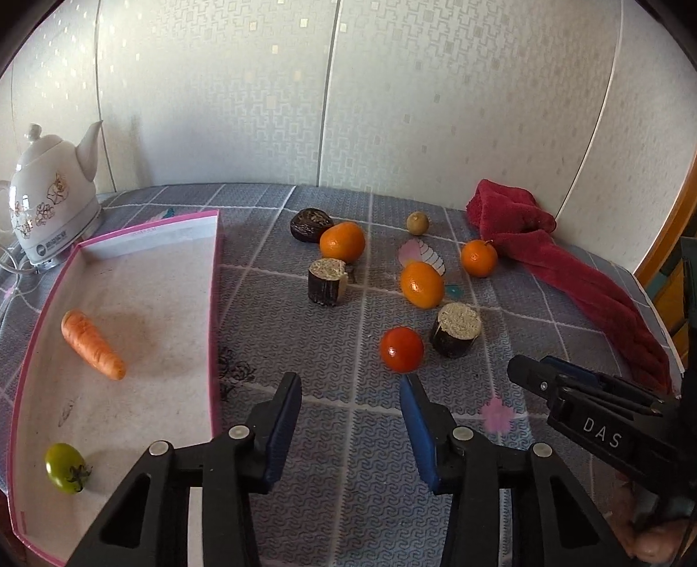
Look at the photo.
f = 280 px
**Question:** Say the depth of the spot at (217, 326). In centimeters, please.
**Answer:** 17.6 centimetres.

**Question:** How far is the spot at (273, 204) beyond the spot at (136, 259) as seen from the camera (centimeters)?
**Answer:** 9.0 centimetres.

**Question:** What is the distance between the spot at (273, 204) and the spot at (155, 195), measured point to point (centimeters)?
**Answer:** 20.1 centimetres.

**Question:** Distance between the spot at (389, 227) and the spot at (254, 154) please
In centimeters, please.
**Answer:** 21.1 centimetres.

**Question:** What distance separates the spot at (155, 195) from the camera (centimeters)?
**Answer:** 32.5 centimetres.

